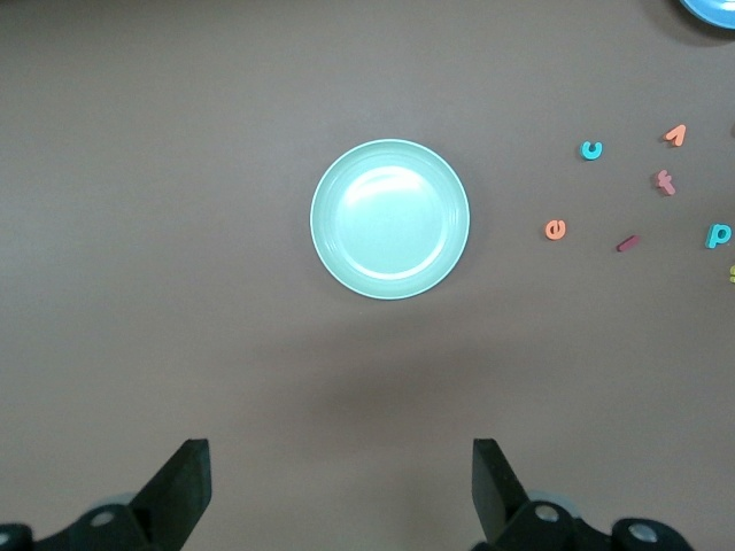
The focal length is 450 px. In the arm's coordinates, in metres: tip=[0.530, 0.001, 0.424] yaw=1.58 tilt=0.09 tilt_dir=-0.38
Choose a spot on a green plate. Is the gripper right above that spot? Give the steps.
Green plate: pixel (388, 206)
Spot straight below the gripper: (373, 274)
Offset right in the picture ≈ 0.021 m
Offset up in the picture ≈ 0.087 m
Picture right, in the arm's axes = (cos(yaw), sin(yaw)) = (cos(1.58), sin(1.58)) = (-0.009, 1.000)
Picture up, in the arm's axes = (-sin(yaw), cos(yaw)) = (-1.000, -0.009)
Move = offset right · picture right + offset up · picture up = 0.021 · (-0.009, 1.000) + 0.087 · (-1.000, -0.009) = (-0.087, 0.020) m
Target = tip + move = (0.530, 0.001) + (-0.087, 0.020) = (0.443, 0.021) m
Distance to move = √((-0.087)² + 0.020²) = 0.089 m
Lined up (within 0.02 m)? 0.089 ≥ 0.02, so no
